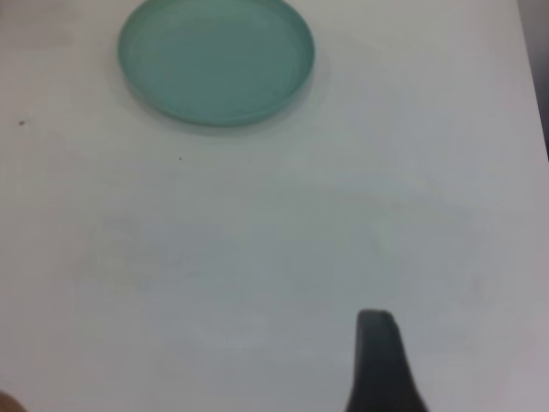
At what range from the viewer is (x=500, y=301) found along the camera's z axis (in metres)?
0.47

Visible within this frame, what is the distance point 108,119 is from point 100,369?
0.25m

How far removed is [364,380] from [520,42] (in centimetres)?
65.5

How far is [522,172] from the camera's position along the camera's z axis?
546 millimetres

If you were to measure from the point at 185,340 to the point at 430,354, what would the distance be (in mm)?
198

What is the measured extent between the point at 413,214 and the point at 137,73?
315 mm

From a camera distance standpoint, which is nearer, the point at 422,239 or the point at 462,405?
the point at 462,405

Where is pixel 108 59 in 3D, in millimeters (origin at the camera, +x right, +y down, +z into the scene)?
(-178, -157, 589)

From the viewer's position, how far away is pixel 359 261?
483 mm

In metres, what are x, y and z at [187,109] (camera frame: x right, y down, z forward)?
(-0.088, -0.098, 0.553)

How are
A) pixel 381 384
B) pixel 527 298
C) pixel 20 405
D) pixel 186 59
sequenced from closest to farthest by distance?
pixel 381 384 → pixel 20 405 → pixel 527 298 → pixel 186 59

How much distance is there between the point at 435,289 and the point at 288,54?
0.976 feet

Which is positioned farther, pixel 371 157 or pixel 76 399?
pixel 371 157

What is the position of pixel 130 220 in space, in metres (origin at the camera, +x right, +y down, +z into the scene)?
(-0.129, 0.013, 0.489)

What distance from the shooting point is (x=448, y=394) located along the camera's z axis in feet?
1.40

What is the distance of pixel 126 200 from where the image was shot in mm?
500

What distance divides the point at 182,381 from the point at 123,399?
0.147 ft

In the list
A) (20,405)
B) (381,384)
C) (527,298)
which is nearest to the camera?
(381,384)

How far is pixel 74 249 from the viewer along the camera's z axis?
47.1 centimetres

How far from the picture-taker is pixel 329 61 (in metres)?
0.61

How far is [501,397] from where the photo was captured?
1.408 ft

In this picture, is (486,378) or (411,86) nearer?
(486,378)

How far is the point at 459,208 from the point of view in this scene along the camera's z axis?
1.701ft
